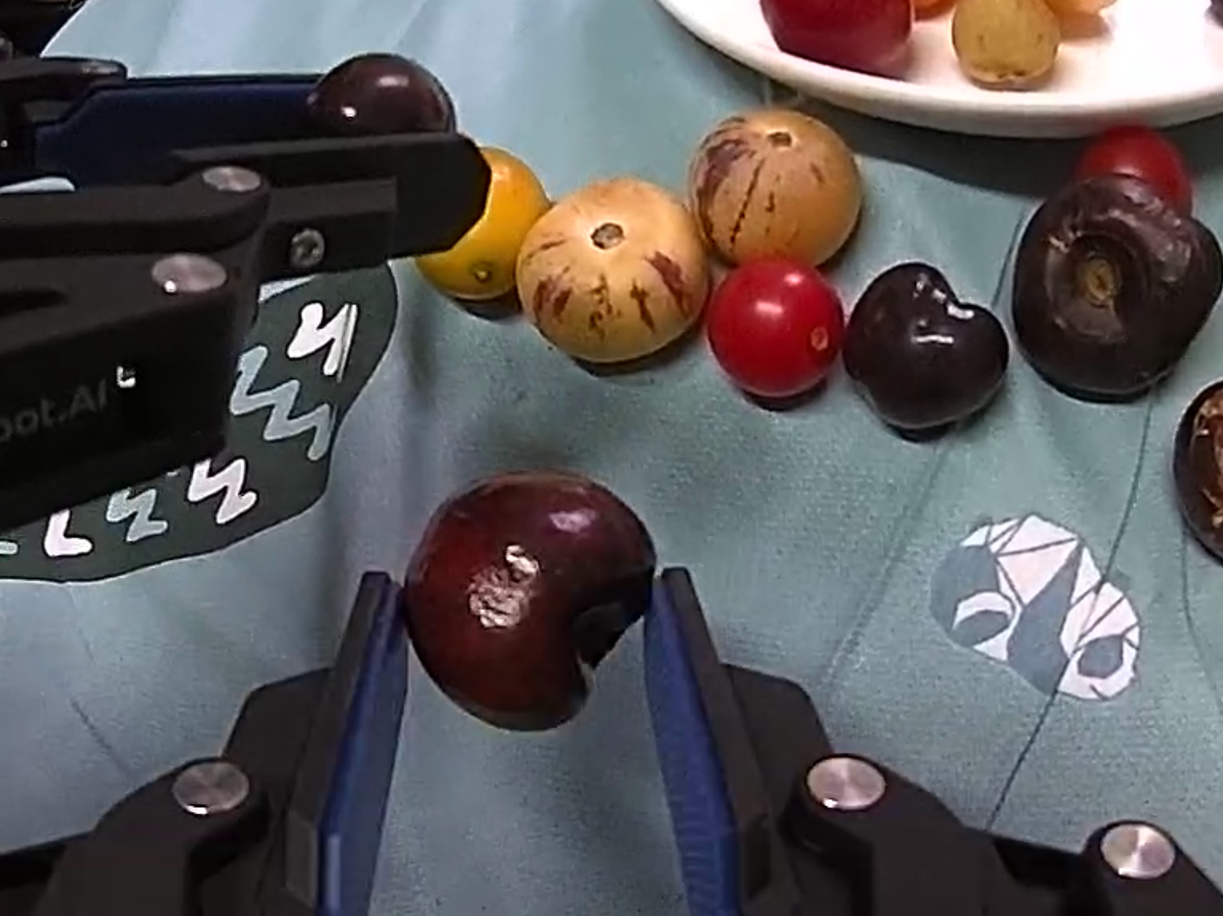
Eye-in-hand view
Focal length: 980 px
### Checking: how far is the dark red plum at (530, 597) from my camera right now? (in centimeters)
The dark red plum at (530, 597) sits about 12.1 cm away.

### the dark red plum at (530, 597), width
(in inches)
Probably around 1.2 in.

